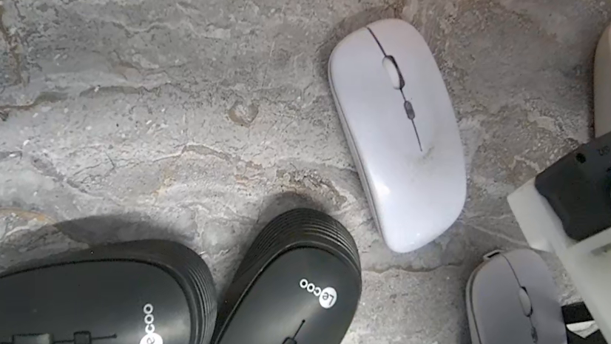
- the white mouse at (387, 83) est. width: 5.7 centimeters
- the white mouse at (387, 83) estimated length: 10.5 centimeters
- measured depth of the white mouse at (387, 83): 23.4 centimeters
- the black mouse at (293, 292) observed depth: 22.1 centimeters
